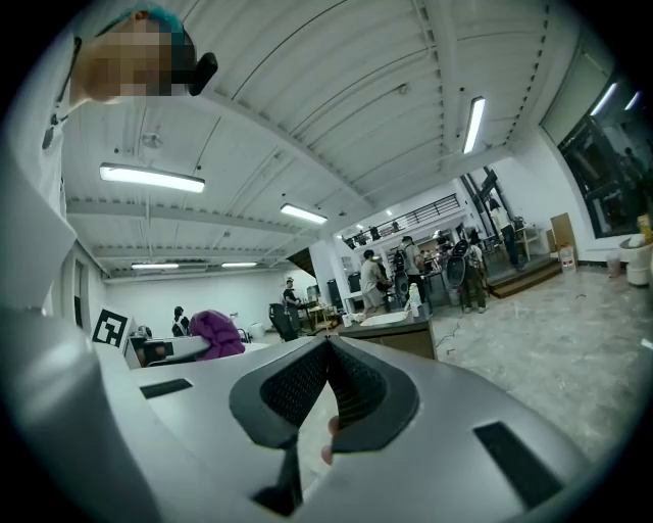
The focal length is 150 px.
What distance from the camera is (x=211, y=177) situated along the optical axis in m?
1.59

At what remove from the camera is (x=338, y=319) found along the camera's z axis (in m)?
4.28

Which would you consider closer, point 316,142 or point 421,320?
point 421,320

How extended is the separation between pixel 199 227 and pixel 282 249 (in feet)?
9.32

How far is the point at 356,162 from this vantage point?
2.19 metres

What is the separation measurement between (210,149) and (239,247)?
323.7cm

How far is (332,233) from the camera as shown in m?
4.44

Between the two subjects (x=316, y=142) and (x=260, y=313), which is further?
(x=260, y=313)

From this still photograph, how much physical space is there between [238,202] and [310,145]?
1.52 m

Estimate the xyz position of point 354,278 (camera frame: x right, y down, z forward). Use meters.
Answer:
(0.760, 0.563, 4.385)

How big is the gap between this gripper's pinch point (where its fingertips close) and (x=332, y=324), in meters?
4.25

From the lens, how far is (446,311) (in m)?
2.52

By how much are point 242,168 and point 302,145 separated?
0.82 metres

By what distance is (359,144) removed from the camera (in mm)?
1817

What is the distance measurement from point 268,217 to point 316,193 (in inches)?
44.75

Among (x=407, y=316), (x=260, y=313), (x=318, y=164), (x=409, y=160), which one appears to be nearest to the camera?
(x=407, y=316)

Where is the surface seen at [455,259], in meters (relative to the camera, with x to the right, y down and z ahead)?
(2.080, 0.018, 2.100)

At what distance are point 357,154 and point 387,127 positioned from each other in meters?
0.58

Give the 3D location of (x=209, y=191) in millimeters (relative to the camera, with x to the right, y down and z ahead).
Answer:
(-1724, -979, 1812)

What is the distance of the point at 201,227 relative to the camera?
252.0cm

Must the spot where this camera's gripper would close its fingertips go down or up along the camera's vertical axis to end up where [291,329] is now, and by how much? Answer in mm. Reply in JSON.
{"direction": "down", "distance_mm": 863}

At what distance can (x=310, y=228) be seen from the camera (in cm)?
408.3

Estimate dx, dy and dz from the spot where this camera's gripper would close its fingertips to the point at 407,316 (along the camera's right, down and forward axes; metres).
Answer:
(0.682, 0.435, 1.077)

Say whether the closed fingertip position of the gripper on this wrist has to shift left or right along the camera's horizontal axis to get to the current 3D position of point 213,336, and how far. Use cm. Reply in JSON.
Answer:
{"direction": "left", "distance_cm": 17.0}

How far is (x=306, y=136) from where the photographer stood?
59.57 inches

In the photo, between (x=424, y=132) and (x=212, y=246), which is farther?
(x=212, y=246)

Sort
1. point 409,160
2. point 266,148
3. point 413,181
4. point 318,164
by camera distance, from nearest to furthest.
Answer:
1. point 266,148
2. point 318,164
3. point 409,160
4. point 413,181
